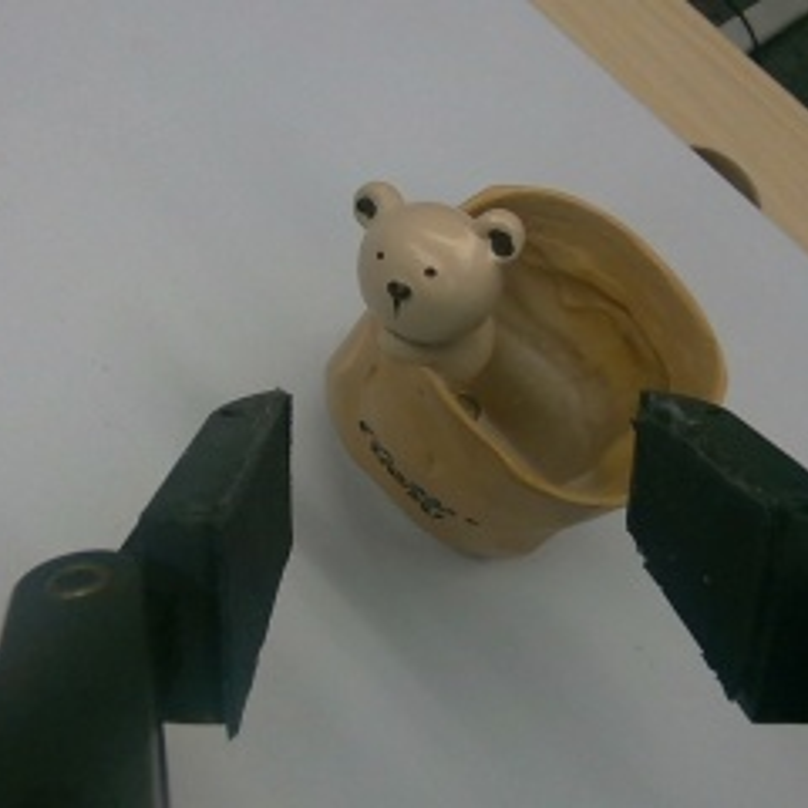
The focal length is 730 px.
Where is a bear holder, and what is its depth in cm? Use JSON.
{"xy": [499, 277], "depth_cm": 12.9}
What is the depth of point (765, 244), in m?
0.279
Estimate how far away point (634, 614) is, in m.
0.218
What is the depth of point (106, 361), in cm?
21.4
